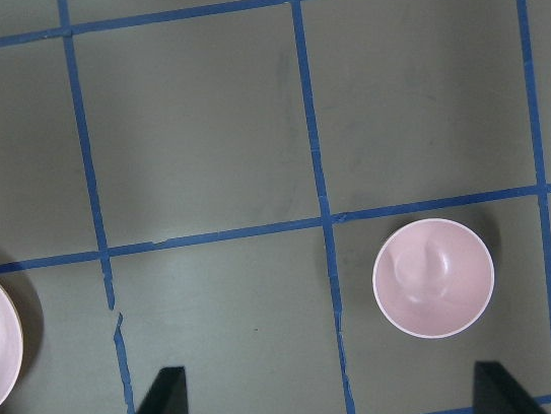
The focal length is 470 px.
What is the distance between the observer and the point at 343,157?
1.639ft

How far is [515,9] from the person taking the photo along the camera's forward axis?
1.582 ft

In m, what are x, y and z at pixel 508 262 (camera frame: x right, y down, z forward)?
(0.254, 0.060, 0.505)

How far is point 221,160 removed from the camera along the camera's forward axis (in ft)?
1.650

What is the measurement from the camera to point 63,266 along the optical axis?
0.516m

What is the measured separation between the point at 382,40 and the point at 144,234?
0.325 meters

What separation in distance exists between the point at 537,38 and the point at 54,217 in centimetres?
54.6

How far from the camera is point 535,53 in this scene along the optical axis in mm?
485

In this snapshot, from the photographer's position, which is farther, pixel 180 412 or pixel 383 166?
pixel 383 166

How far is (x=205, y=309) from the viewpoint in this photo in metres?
0.516

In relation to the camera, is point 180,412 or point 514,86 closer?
point 180,412

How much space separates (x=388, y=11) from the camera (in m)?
0.486

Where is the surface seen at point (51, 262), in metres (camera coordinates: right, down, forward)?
(-0.241, 0.060, 0.516)

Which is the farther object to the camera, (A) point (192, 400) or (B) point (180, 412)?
(A) point (192, 400)

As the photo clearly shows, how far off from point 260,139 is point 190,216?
0.111 meters

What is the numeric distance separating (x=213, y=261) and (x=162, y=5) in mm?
273

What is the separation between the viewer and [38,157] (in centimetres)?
50.8
